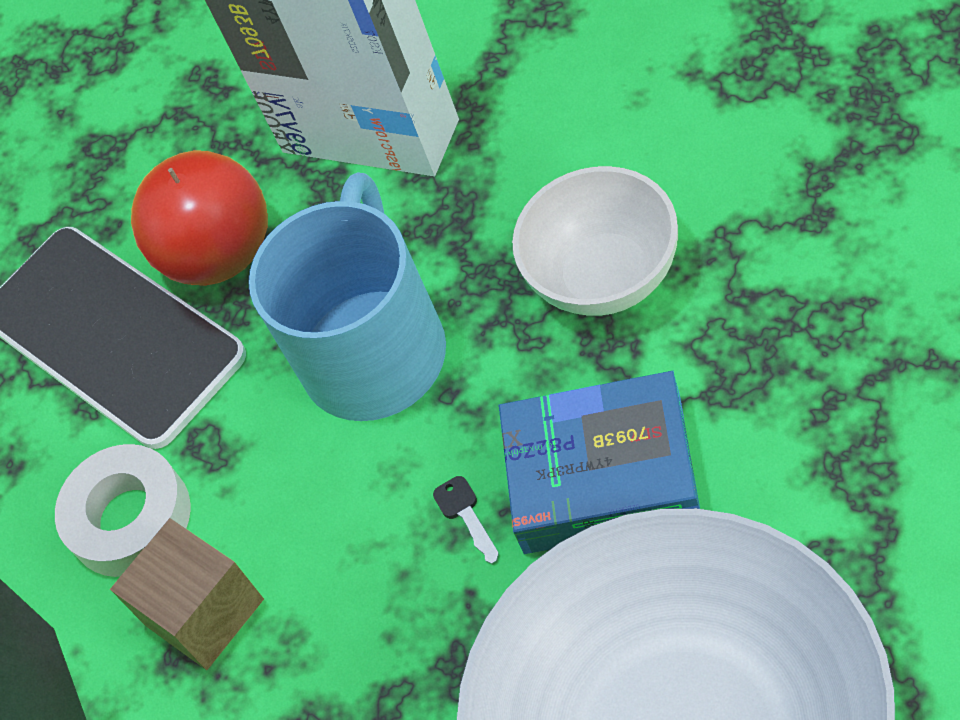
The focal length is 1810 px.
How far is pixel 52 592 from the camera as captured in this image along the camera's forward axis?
35.62 inches

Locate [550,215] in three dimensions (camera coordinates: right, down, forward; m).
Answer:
(0.036, -0.074, 0.930)

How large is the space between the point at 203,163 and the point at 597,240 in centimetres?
20.9

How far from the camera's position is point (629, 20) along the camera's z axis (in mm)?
1013

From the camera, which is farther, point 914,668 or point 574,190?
point 574,190

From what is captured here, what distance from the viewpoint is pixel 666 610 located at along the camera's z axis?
0.818 meters

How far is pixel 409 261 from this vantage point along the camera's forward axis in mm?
867

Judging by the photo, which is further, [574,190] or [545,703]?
[574,190]

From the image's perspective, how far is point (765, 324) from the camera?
2.931ft

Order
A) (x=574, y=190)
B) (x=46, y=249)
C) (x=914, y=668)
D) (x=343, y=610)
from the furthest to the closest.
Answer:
1. (x=46, y=249)
2. (x=574, y=190)
3. (x=343, y=610)
4. (x=914, y=668)

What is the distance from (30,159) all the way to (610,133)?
34.3 centimetres

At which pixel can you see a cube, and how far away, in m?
(188, 593), 0.837 m

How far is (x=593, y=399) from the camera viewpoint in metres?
0.863

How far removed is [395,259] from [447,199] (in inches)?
3.12

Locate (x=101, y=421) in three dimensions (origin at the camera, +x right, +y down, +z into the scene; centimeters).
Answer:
(-19.9, 3.2, 95.2)

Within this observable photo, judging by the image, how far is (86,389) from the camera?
0.954 meters

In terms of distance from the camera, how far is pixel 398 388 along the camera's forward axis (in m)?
0.899

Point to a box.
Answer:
(595, 457)

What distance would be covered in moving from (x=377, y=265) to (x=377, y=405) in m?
0.075
